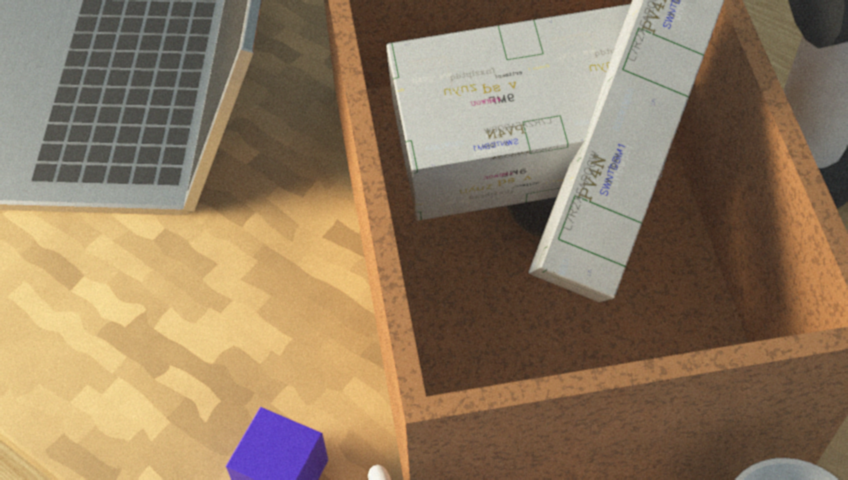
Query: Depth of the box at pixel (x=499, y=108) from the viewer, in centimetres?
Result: 71.3 cm.
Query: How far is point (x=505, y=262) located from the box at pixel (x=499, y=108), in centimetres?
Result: 16.8 cm.
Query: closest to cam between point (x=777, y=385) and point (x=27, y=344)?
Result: Point (x=777, y=385).
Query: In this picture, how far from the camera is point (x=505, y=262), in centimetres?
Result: 85.1 cm.
